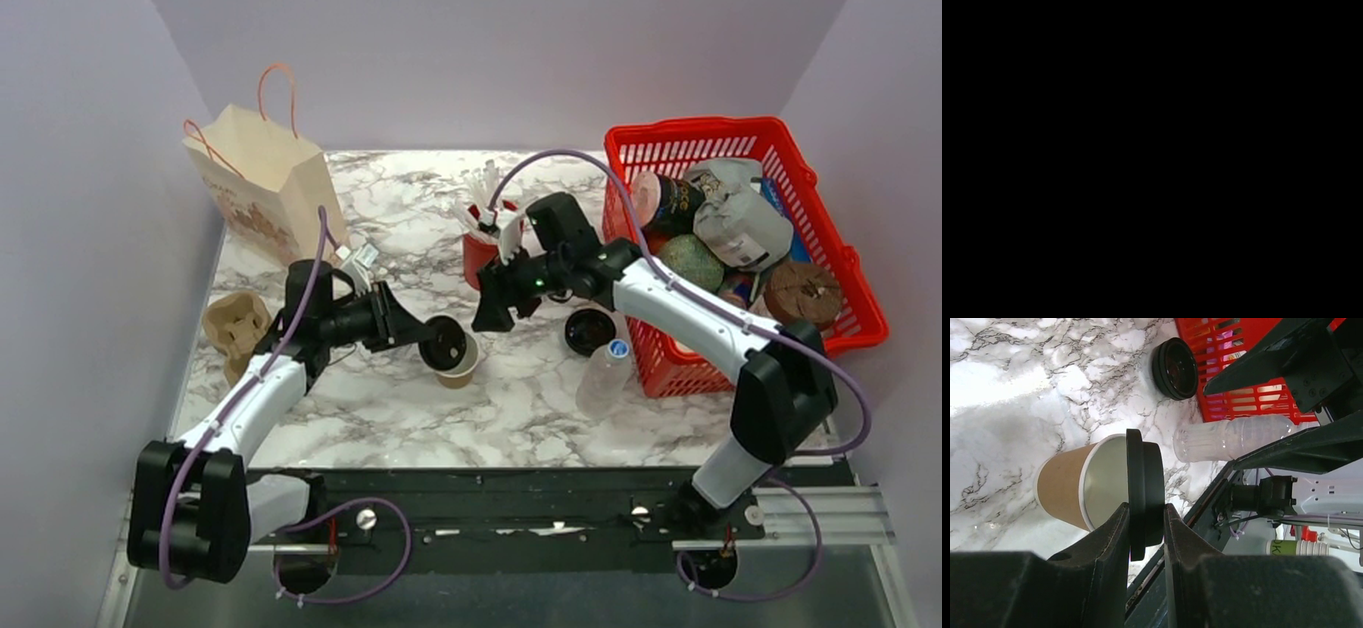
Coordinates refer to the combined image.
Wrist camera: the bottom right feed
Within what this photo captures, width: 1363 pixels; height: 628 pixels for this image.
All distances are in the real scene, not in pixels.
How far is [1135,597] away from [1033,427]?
26.4 cm

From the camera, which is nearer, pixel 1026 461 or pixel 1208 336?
pixel 1026 461

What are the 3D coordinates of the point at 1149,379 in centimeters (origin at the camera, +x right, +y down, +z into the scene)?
(-1.4, -14.2, 37.2)

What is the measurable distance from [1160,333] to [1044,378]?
232mm

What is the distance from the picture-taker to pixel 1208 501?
52.5 centimetres

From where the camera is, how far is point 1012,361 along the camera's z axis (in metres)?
0.220

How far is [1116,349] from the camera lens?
321mm

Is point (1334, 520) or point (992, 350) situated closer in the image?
point (992, 350)

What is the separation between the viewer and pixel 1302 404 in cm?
20.6

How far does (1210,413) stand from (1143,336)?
0.194m

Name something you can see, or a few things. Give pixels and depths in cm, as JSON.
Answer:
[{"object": "lid", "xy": [1144, 480], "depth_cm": 13.6}, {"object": "cup", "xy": [1062, 488], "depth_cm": 18.7}]

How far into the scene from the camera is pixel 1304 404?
0.204 m

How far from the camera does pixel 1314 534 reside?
1406 mm

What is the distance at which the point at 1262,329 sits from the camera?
356mm

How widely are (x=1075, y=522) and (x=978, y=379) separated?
13.9 cm

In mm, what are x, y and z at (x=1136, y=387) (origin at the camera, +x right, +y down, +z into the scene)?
(-31, -123, 350)

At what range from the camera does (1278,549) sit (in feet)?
2.783

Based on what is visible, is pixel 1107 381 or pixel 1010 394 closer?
pixel 1010 394
